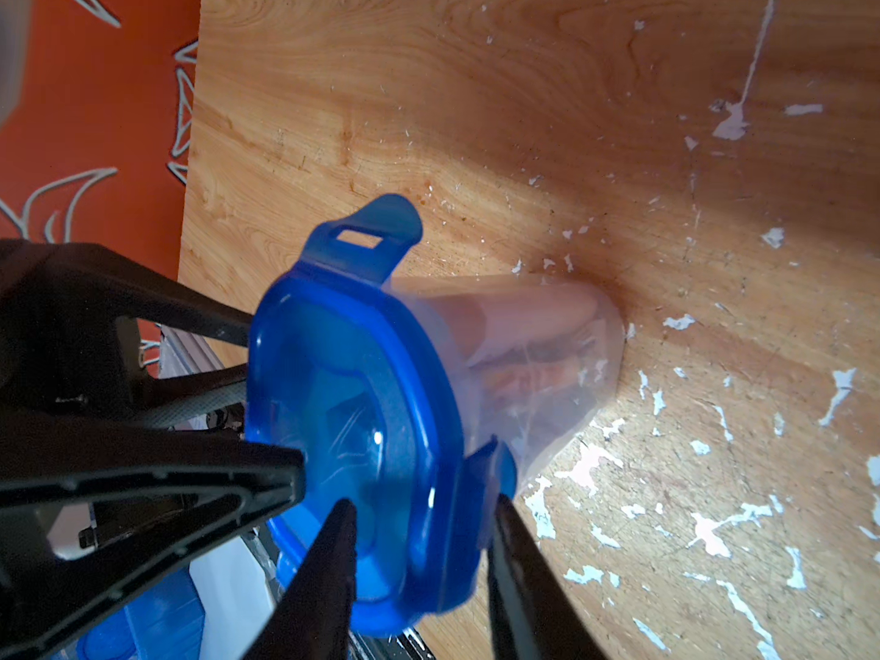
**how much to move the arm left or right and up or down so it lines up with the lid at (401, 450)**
The horizontal and vertical correction to target the lid at (401, 450) is 0.5 cm left and 1.7 cm up.

